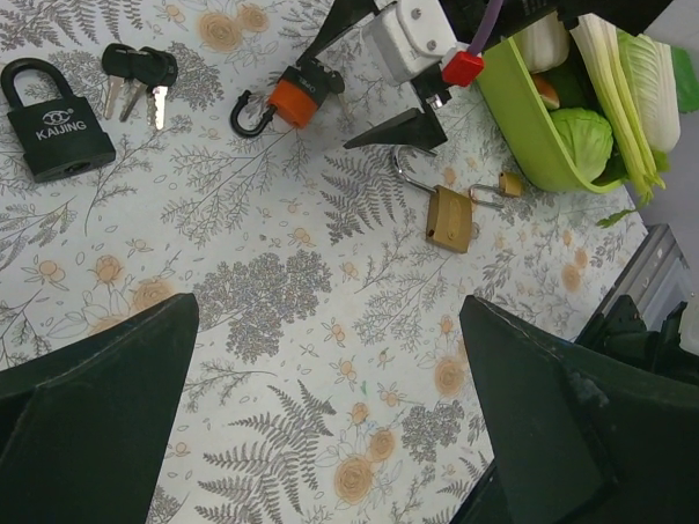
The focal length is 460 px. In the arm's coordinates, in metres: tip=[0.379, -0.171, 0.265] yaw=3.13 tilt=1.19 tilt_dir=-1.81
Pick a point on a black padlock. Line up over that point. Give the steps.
Black padlock: pixel (63, 139)
Going straight down, the gripper lands at: (177, 338)
Error right in the image ≈ -0.097 m
Error up in the image ≈ 0.132 m
Image right, in the arm's axes = (cos(yaw), sin(yaw)) = (cos(3.13), sin(3.13)) = (-1.000, 0.012)
Image up, in the arm's axes = (-sin(yaw), cos(yaw)) = (-0.012, -1.000)
Move = error right × image right + error up × image up = -0.097 × (-1.000, 0.012) + 0.132 × (-0.012, -1.000) = (0.095, -0.133) m
Target = tip + move = (0.379, -0.171) + (0.095, -0.133) = (0.474, -0.304) m
Length of the move = √(0.095² + (-0.133)²) = 0.163 m
Lined up before the move (within 0.02 m)? 0.163 ≥ 0.02, so no
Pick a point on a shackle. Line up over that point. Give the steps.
Shackle: pixel (22, 64)
Going straight down, the gripper lands at: (177, 338)
Error right in the image ≈ -0.130 m
Error up in the image ≈ 0.190 m
Image right, in the arm's axes = (cos(yaw), sin(yaw)) = (cos(3.13), sin(3.13)) = (-1.000, 0.012)
Image up, in the arm's axes = (-sin(yaw), cos(yaw)) = (-0.012, -1.000)
Move = error right × image right + error up × image up = -0.130 × (-1.000, 0.012) + 0.190 × (-0.012, -1.000) = (0.128, -0.192) m
Target = tip + move = (0.379, -0.171) + (0.128, -0.192) = (0.507, -0.363) m
Length of the move = √(0.128² + (-0.192)²) = 0.231 m
Lined up before the move (within 0.02 m)? 0.231 ≥ 0.02, so no
